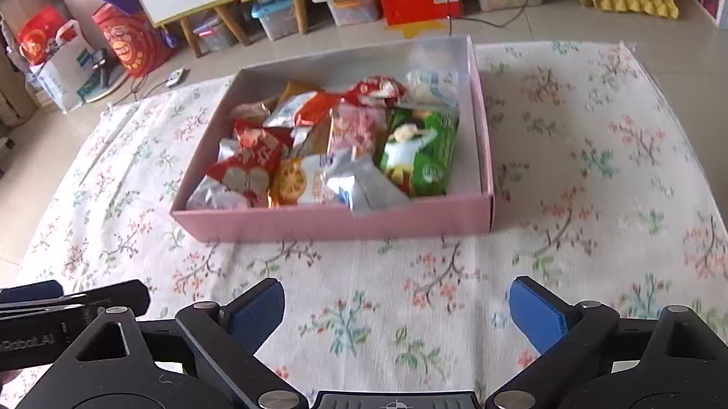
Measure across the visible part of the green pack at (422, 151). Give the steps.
Actual size ~ 4.9 cm
Edge pixels: (385, 144), (451, 157)
Size in the image = sqrt((451 - 385)**2 + (157 - 144)**2) = 67 px
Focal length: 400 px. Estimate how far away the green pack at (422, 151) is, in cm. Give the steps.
Distance = focal length * actual size / size in the image = 400 * 4.9 / 67 = 29.3 cm
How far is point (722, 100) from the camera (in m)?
0.71
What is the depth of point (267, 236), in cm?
29.9
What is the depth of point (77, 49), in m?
1.29
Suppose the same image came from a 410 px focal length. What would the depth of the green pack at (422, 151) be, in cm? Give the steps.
Distance = focal length * actual size / size in the image = 410 * 4.9 / 67 = 30.0 cm
